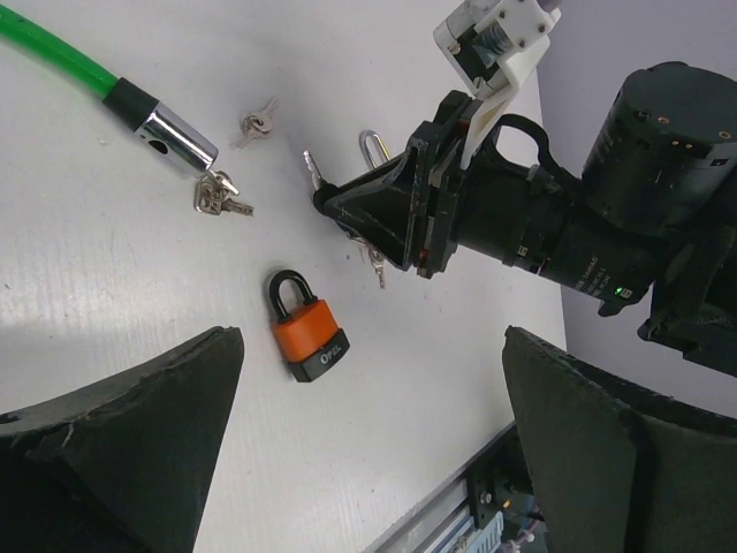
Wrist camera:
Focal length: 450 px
- To slide the small key at pixel (257, 126) away from the centre of the photo, which side of it should you push on, left or right?
- right
- If this photo were rotated 360 degrees, which side would the small key at pixel (257, 126) be on, right or left?
- left
